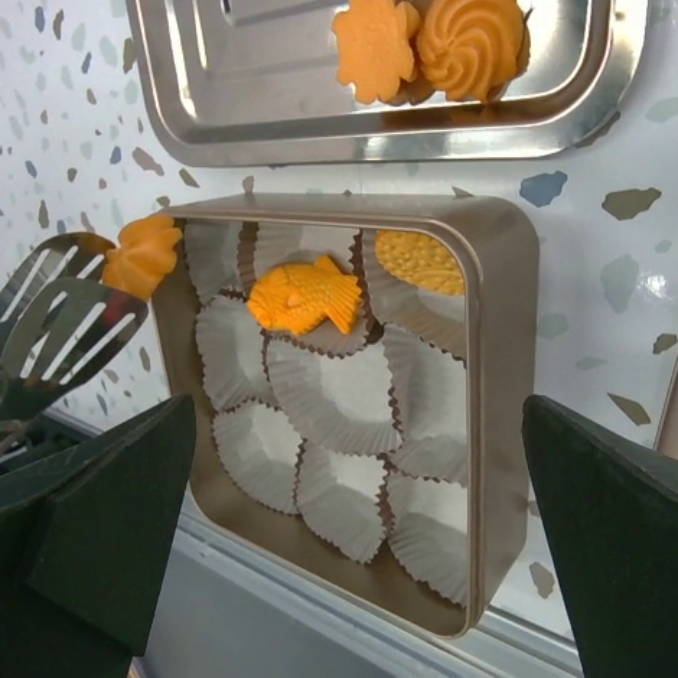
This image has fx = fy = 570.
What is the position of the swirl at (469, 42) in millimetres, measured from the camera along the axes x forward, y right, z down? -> (201, 38, -107)
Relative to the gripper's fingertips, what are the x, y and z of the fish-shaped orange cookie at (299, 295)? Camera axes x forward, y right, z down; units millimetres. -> (125, -29, -40)
